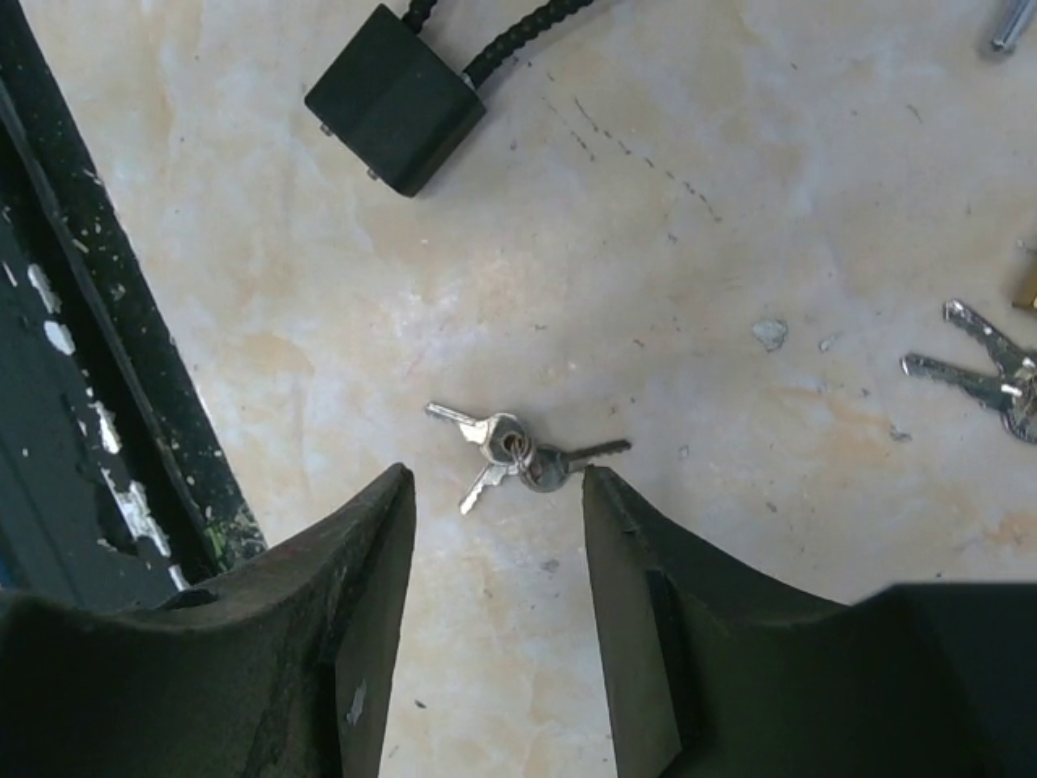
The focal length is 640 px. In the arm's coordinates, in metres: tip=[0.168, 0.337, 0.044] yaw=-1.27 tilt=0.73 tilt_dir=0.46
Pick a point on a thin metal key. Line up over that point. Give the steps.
Thin metal key: pixel (1007, 393)
Where the gripper would land: (520, 447)
Gap right in the image ~ 0.124 m
Gap up in the image ~ 0.020 m
Image right, in the arm's axes = (cos(yaw), sin(yaw)) = (cos(-1.27), sin(-1.27)) = (0.296, -0.955)
Image up, in the arm's axes = (-sin(yaw), cos(yaw)) = (0.955, 0.296)
Move = gap right * image right + gap up * image up = 0.124 * (0.296, -0.955) + 0.020 * (0.955, 0.296) = (0.056, -0.113) m
Goal = tip + move = (0.168, 0.337) + (0.056, -0.113) = (0.224, 0.224) m
Distance to move = sqrt(0.056**2 + (-0.113)**2) = 0.126 m
Lined up before the move (within 0.02 m)? 0.126 >= 0.02, so no
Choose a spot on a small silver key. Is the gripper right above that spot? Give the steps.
Small silver key: pixel (553, 465)
Where the gripper would land: (520, 447)
Gap right in the image ~ 0.010 m
Gap up in the image ~ -0.005 m
Image right, in the arm's axes = (cos(yaw), sin(yaw)) = (cos(-1.27), sin(-1.27)) = (0.296, -0.955)
Image up, in the arm's axes = (-sin(yaw), cos(yaw)) = (0.955, 0.296)
Move = gap right * image right + gap up * image up = 0.010 * (0.296, -0.955) + (-0.005) * (0.955, 0.296) = (-0.002, -0.011) m
Goal = tip + move = (0.168, 0.337) + (-0.002, -0.011) = (0.166, 0.326) m
Distance to move = sqrt((-0.002)**2 + (-0.011)**2) = 0.011 m
Lined up (within 0.02 m)? 0.011 < 0.02, so yes
